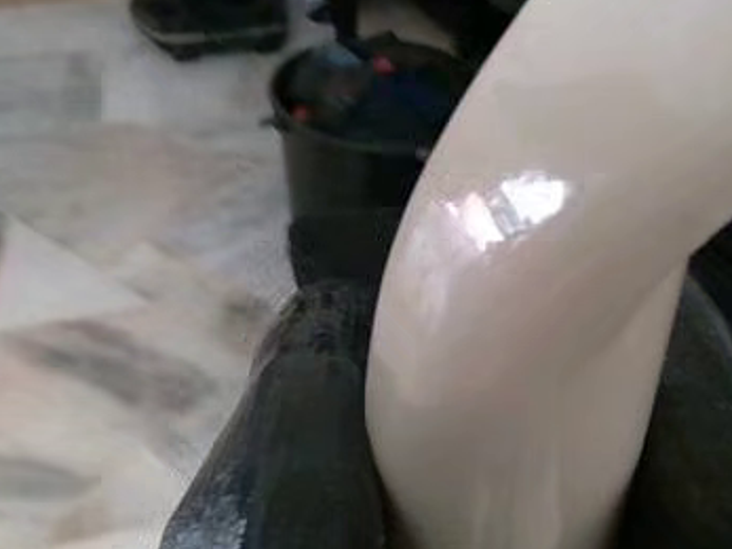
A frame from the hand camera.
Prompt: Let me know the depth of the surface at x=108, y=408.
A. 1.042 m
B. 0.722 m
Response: A

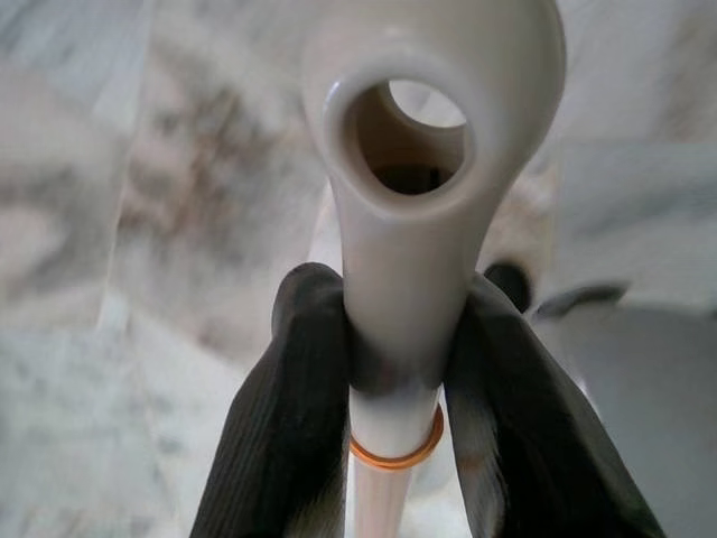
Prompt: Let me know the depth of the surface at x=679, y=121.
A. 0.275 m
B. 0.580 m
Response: B

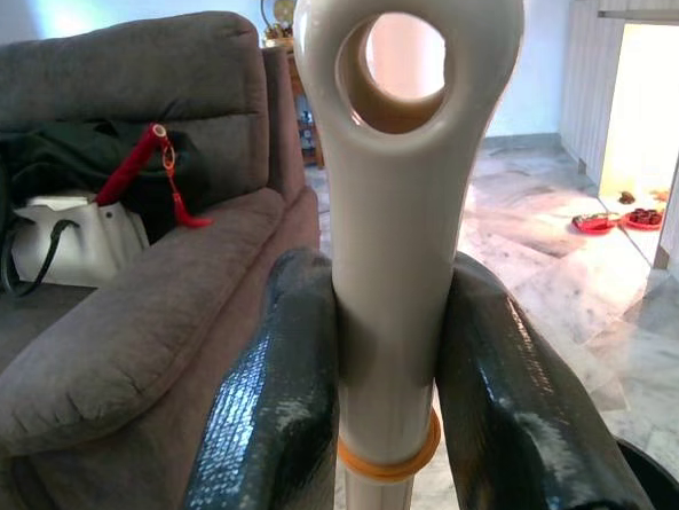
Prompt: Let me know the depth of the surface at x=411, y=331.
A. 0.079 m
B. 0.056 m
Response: A

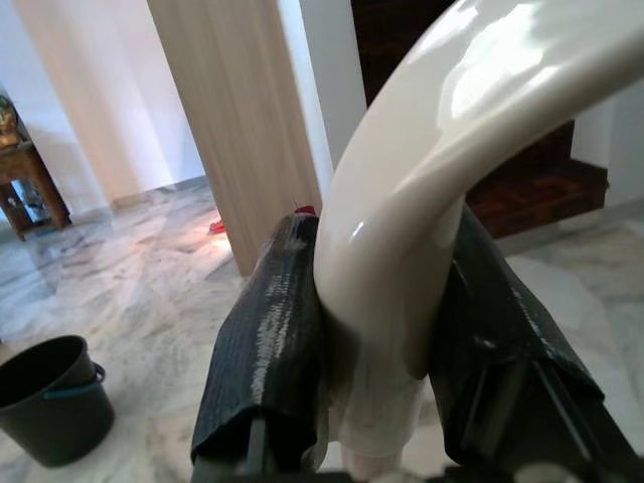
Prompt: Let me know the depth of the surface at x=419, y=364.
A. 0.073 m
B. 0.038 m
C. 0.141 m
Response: A

